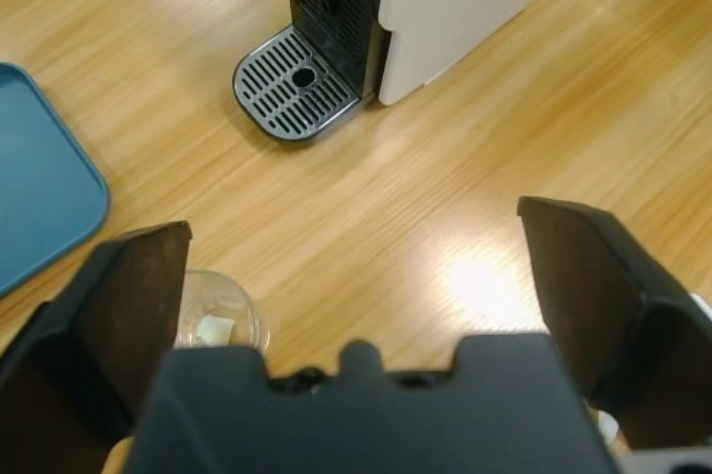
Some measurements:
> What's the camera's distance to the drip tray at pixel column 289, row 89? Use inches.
13.1 in
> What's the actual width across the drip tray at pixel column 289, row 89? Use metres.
0.072 m
